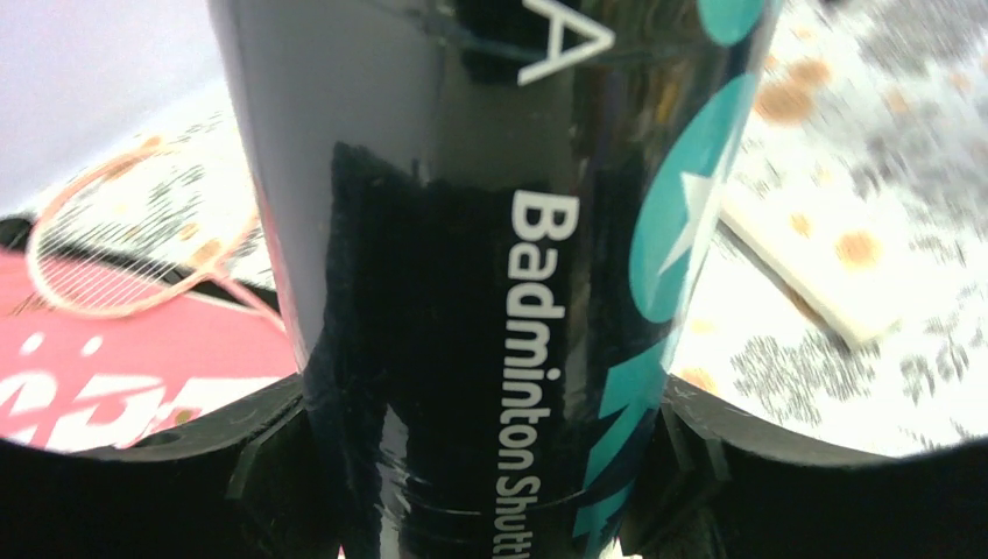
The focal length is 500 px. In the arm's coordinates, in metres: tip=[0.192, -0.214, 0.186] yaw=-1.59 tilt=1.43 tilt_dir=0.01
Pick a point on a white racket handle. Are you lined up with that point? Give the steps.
White racket handle: at (855, 299)
Going straight down, the gripper lands at: (551, 469)
Error right in the picture ~ 0.182 m
Error up in the picture ~ 0.081 m
Picture right, in the arm's axes = (cos(yaw), sin(yaw)) = (cos(-1.59), sin(-1.59)) = (-0.019, -1.000)
Picture up, in the arm's axes = (-sin(yaw), cos(yaw)) = (1.000, -0.019)
Move = error right * picture right + error up * picture up = 0.182 * (-0.019, -1.000) + 0.081 * (1.000, -0.019) = (0.078, -0.184) m
Goal = tip + move = (0.192, -0.214) + (0.078, -0.184) = (0.270, -0.398) m
Distance to move = sqrt(0.078**2 + (-0.184)**2) = 0.200 m
Lined up (within 0.02 m)? 0.200 >= 0.02, so no
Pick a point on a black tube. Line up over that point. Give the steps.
Black tube: at (485, 165)
Going straight down, the gripper lands at: (551, 469)
Error right in the picture ~ 0.021 m, ignoring height (the point only appears left of the landing spot because of the viewpoint)
Error up in the picture ~ -0.026 m, ignoring height (the point only appears above the landing spot because of the viewpoint)
Picture right, in the arm's axes = (cos(yaw), sin(yaw)) = (cos(-1.59), sin(-1.59)) = (-0.019, -1.000)
Picture up, in the arm's axes = (-sin(yaw), cos(yaw)) = (1.000, -0.019)
Move = error right * picture right + error up * picture up = 0.021 * (-0.019, -1.000) + (-0.026) * (1.000, -0.019) = (-0.026, -0.021) m
Goal = tip + move = (0.192, -0.214) + (-0.026, -0.021) = (0.166, -0.235) m
Distance to move = sqrt((-0.026)**2 + (-0.021)**2) = 0.033 m
Lined up to begin with (within 0.02 m)? 0.033 >= 0.02, so no
